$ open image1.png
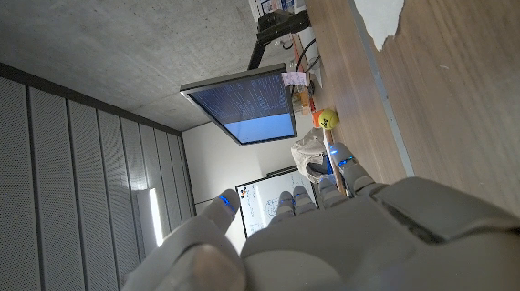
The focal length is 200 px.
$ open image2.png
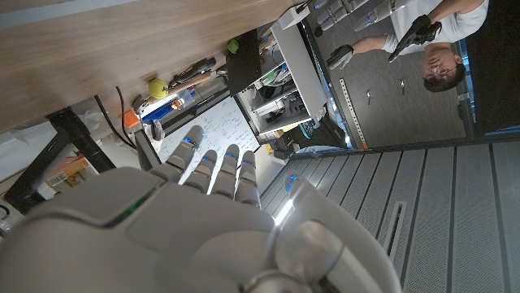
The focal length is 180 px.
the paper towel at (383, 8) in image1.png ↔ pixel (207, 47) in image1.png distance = 145.1 cm
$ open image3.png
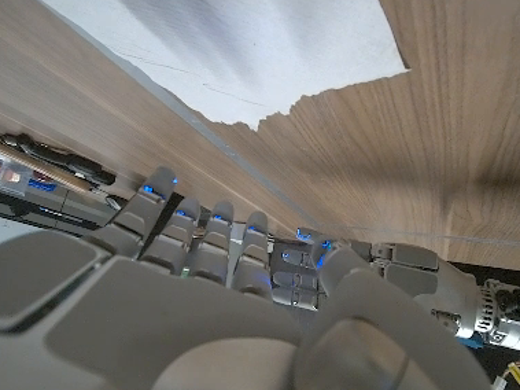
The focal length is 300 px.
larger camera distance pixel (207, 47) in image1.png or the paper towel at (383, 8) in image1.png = Pixel (207, 47) in image1.png
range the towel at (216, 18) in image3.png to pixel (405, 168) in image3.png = 23.8 cm
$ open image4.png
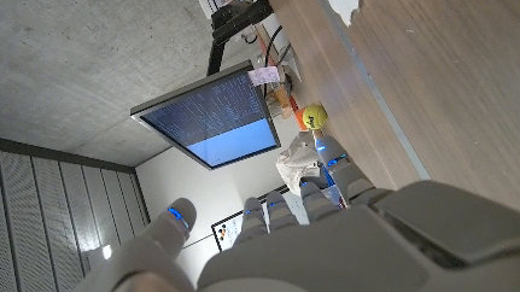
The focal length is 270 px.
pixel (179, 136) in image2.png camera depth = 188.5 cm
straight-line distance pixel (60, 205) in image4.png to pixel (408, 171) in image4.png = 199.2 cm
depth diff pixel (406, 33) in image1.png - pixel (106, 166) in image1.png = -138.9 cm
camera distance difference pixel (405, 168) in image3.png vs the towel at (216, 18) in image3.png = 12.9 cm
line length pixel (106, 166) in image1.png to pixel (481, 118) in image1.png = 195.5 cm
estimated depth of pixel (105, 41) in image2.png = 27.3 cm
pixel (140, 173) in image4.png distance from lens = 265.2 cm
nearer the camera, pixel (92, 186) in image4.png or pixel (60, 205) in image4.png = Pixel (60, 205) in image4.png
